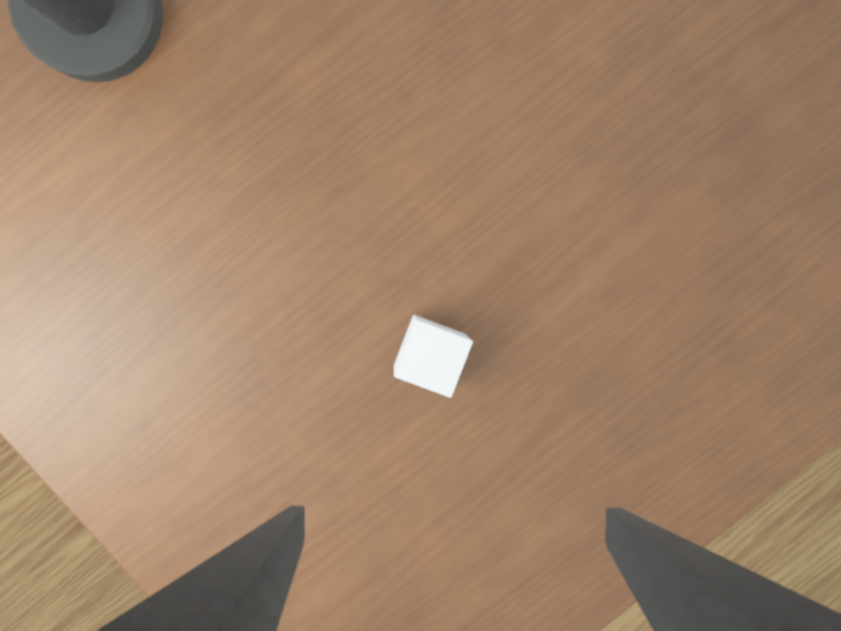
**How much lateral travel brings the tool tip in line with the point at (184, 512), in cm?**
Something like 16.9 centimeters to the left.

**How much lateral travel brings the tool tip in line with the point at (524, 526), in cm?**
Something like 7.2 centimeters to the right.

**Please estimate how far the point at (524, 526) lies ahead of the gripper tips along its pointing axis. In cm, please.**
Estimated 33.0 centimeters.

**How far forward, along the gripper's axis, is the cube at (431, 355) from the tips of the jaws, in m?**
Around 0.285 meters to go.

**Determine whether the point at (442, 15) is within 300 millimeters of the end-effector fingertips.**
Nope

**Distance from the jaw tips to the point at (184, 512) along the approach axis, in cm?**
It's 32.0 centimeters.

